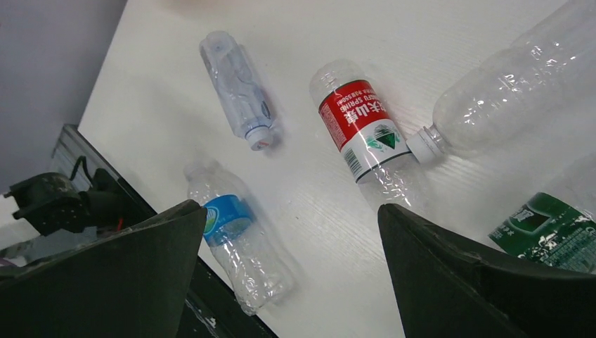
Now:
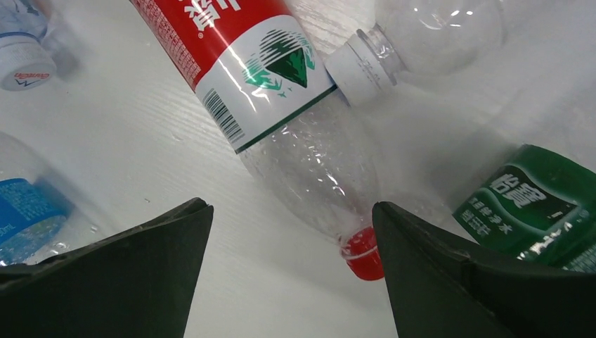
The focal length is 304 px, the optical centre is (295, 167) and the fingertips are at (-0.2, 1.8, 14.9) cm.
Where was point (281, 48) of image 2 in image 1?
[383, 131]
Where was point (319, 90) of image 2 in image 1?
[401, 151]
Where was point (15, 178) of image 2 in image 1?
[233, 194]
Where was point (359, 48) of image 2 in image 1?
[423, 134]
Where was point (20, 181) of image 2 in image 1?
[235, 197]
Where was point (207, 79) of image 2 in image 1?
[348, 143]
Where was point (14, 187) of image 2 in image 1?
[235, 198]
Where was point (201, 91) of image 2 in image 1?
[344, 150]
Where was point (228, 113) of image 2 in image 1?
[355, 159]
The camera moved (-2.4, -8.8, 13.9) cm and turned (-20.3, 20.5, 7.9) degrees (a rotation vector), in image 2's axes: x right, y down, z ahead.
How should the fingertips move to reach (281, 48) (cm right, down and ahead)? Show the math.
In image 1: (383, 131)
Lens distortion: small
Corrected for the turn = (383, 131) rotated by (20.3, -20.5, -7.9) degrees = (260, 9)
Disparity in y = 9 − 48 = -39 px
Pixels from centre = 9 − 167 = -158 px
Depth = (focal length × move down − pixels from centre × move ahead) / disparity = (304 × (-8.8) − (-158) × 13.9) / (-39) = (-2675.2 − (-2196.2)) / (-39) = -479 / (-39) = 12.3 cm
Right of the camera = (x − centre x) × depth / focal length = (281 − 295) × 12.3 / 304 = -0.6 cm
Down from the camera = (y − centre y) × depth / focal length = (48 − 167) × 12.3 / 304 = -4.8 cm
From the fingertips = (right, down, depth) − fingertips = (-0.6, -4.8, 12.3) − (-0.2, 1.8, 14.9) = (-0.4, -6.6, -2.6) cm
Between the fingers? no
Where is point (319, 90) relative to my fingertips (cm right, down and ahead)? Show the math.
In image 1: (401, 151)
Lens distortion: small
Corrected for the turn = (401, 151) rotated by (20.3, -20.5, -7.9) degrees = (281, 32)
Disparity in y = 32 − 90 = -58 px
Pixels from centre = 32 − 167 = -135 px
Depth = (focal length × move down − pixels from centre × move ahead) / disparity = (304 × (-8.8) − (-135) × 13.9) / (-58) = (-2675.2 − (-1876.5)) / (-58) = -798.7 / (-58) = 13.8 cm
Right of the camera = (x − centre x) × depth / focal length = (319 − 295) × 13.8 / 304 = 1.1 cm
Down from the camera = (y − centre y) × depth / focal length = (90 − 167) × 13.8 / 304 = -3.5 cm
From the fingertips = (right, down, depth) − fingertips = (1.1, -3.5, 13.8) − (-0.2, 1.8, 14.9) = (1.3, -5.3, -1.1) cm
Between the fingers? no
